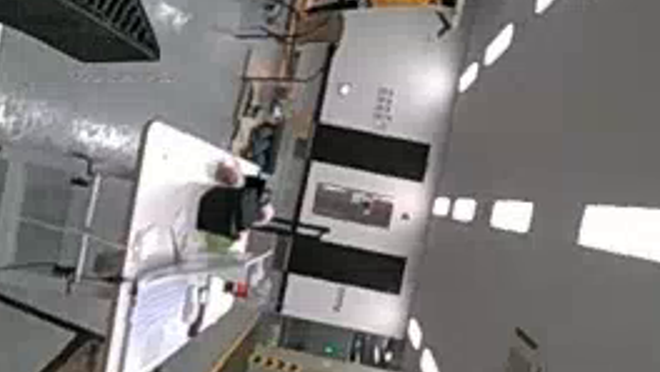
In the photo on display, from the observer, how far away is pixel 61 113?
2.207m

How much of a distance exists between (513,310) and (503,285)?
462 millimetres

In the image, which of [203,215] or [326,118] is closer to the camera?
[203,215]

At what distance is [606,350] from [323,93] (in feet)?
24.149

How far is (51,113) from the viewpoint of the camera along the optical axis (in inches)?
84.09

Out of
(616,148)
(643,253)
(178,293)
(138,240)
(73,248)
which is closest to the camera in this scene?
(138,240)

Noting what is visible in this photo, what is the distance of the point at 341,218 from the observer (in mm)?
9559

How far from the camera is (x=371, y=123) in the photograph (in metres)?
9.615

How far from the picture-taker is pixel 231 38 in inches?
159.82

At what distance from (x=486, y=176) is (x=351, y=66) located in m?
4.067

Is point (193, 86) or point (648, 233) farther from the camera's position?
point (193, 86)

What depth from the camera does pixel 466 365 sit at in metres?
5.542

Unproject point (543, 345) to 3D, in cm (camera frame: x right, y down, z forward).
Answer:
(154.7, 115.9, 376.9)

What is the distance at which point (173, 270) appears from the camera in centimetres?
130.3

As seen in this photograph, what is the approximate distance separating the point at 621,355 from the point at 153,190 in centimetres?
267.5

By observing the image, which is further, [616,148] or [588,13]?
[588,13]

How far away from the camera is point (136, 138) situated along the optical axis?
9.319 ft

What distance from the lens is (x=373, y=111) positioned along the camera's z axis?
31.567 feet

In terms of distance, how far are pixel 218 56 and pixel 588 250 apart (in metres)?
2.833

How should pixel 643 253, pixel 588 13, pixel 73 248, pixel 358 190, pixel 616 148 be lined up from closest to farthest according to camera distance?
1. pixel 73 248
2. pixel 643 253
3. pixel 616 148
4. pixel 588 13
5. pixel 358 190

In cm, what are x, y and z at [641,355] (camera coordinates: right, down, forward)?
(158.5, 86.5, 261.2)

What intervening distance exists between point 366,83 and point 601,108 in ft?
20.300

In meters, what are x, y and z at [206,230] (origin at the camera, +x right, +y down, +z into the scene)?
(-0.349, 0.129, 1.551)
